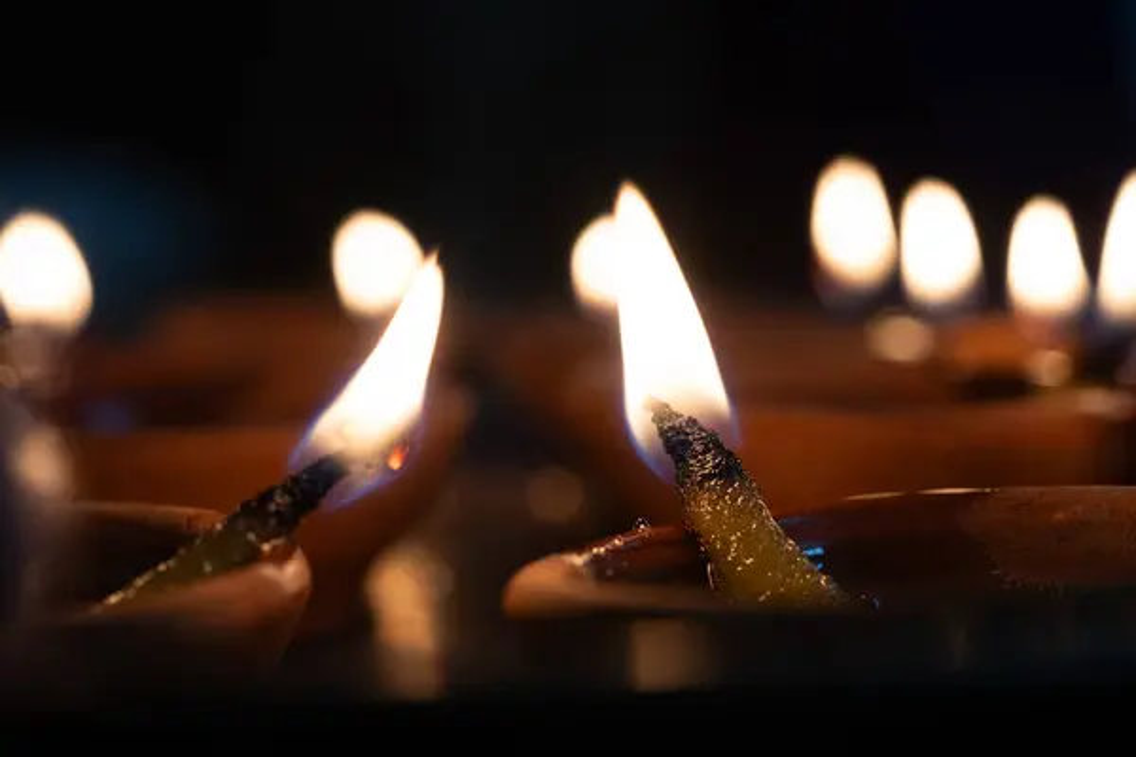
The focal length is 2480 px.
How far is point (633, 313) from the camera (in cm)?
21.1
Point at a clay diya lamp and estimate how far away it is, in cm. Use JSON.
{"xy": [811, 422], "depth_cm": 25.9}
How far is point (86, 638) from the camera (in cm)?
16.2
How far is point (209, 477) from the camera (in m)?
0.252
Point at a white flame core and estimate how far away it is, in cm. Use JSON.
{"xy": [661, 332], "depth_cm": 21.0}
